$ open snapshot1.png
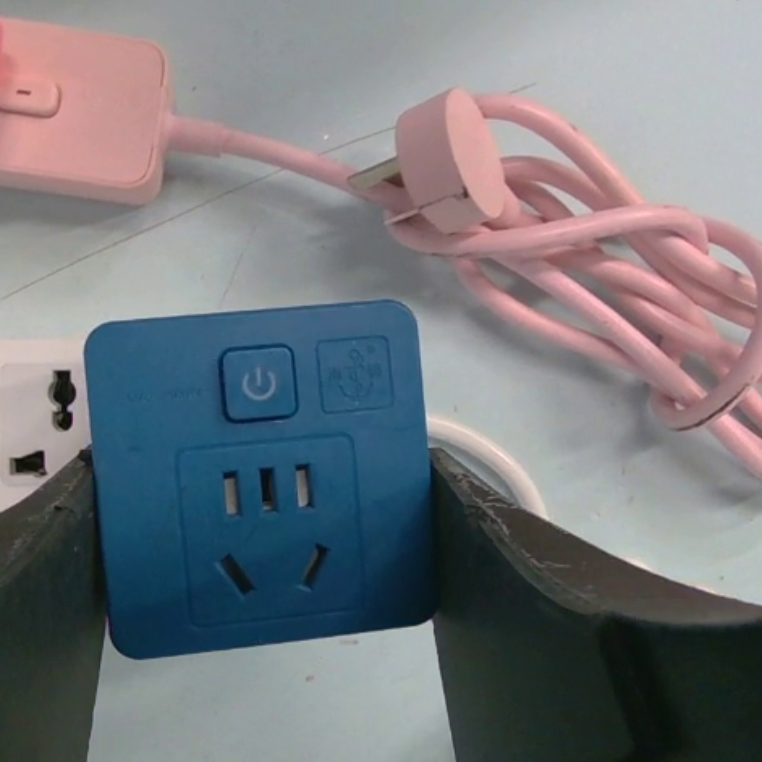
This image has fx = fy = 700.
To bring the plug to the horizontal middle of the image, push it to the right.
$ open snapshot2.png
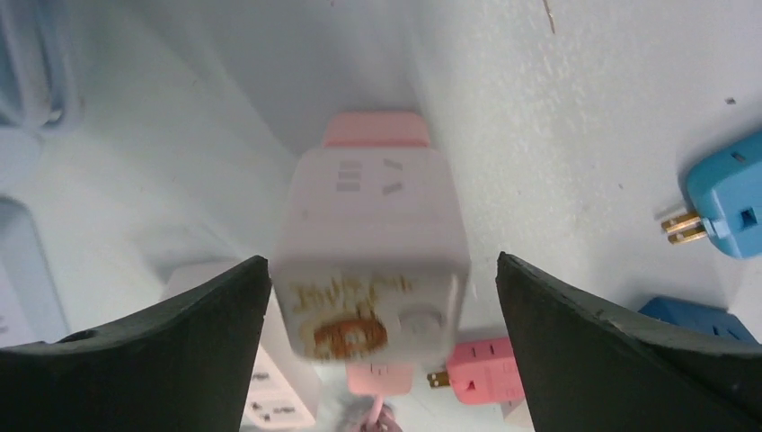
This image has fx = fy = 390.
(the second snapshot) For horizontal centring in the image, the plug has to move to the left.
